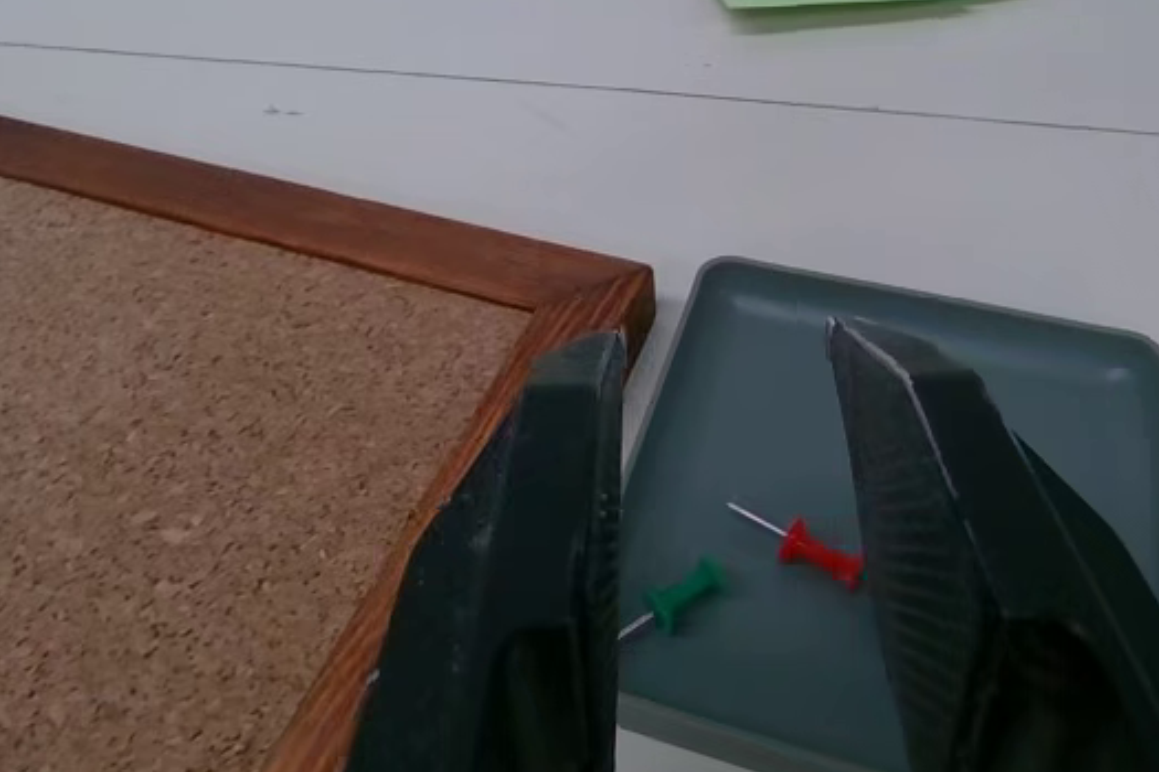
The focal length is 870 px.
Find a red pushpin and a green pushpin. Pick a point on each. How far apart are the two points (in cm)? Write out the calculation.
Red pushpin: pixel (800, 548), depth ≈ 14.2 cm
Green pushpin: pixel (703, 583), depth ≈ 13.8 cm
Gap in the image plane ≈ 1.7 cm
Depth gap = 14.2 - 13.8 = 0.4 cm
Distance = √(gap in the image plane² + depth gap²) = √(1.7² + 0.4²) = 1.7 cm
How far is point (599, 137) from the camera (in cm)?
23.1
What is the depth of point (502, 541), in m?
0.064
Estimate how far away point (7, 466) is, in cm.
15.2
